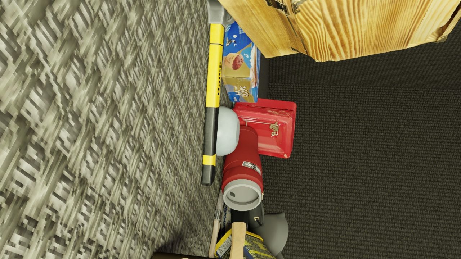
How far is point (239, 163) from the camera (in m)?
0.693
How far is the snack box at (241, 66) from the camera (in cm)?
75.3
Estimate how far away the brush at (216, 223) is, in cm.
69.9
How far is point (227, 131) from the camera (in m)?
0.673
